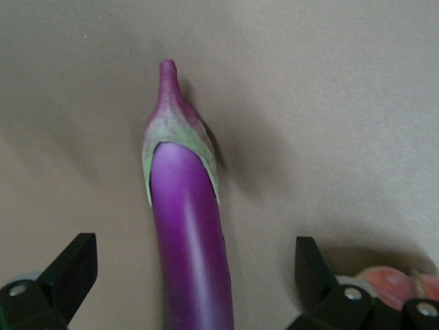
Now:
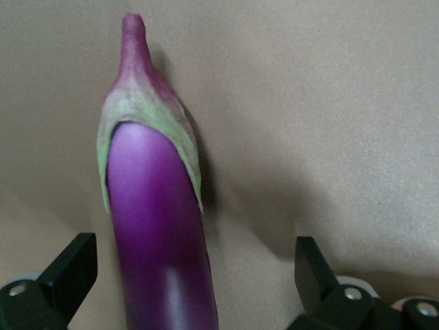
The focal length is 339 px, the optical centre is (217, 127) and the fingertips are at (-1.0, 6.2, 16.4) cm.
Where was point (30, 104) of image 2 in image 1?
[83, 119]
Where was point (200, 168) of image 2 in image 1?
[216, 169]
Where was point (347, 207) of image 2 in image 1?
[329, 199]
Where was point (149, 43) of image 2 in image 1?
[179, 78]
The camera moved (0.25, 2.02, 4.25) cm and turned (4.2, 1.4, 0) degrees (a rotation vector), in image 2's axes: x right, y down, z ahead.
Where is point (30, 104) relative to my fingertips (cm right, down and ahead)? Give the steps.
Same point in image 1: (83, 119)
Lens distortion: small
With the camera's turn undone = (83, 119) rotated by (-4.2, -1.4, 0) degrees = (73, 144)
Disparity in x = 73 - 30 = 43 px
Pixels from centre = 73 - 217 = -144 px
Depth = (focal length * move right - pixels from centre * move ahead) / disparity = (339 * 0.25 - (-144) * 4.25) / 43 = (84.75 - (-612)) / 43 = 696.75 / 43 = 16.2 cm
Right of the camera = (x - centre x) * depth / focal length = (30 - 217) * 16.2 / 339 = -8.9 cm
Down from the camera = (y - centre y) * depth / focal length = (104 - 127) * 16.2 / 339 = -1.1 cm
From the fingertips = (right, down, depth) - fingertips = (-8.9, -1.1, 16.2) - (-1.0, 6.2, 16.4) = (-7.9, -7.3, -0.2) cm
If I closed now, would that point be between the fingertips? no
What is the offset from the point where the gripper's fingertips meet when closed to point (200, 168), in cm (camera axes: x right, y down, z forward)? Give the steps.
Same point in image 1: (216, 169)
Lens distortion: small
With the camera's turn undone = (216, 169) rotated by (-4.2, -1.4, 0) degrees = (208, 195)
Disparity in y = 195 - 168 = 27 px
Pixels from centre = 195 - 127 = 68 px
Depth = (focal length * move down - pixels from centre * move ahead) / disparity = (339 * 2.02 - 68 * 4.25) / 27 = (684.78 - 289) / 27 = 395.78 / 27 = 14.7 cm
Right of the camera = (x - centre x) * depth / focal length = (200 - 217) * 14.7 / 339 = -0.7 cm
Down from the camera = (y - centre y) * depth / focal length = (168 - 127) * 14.7 / 339 = 1.8 cm
From the fingertips = (right, down, depth) - fingertips = (-0.7, 1.8, 14.7) - (-1.0, 6.2, 16.4) = (0.3, -4.4, -1.7) cm
If I closed now, would that point be between the fingertips? no
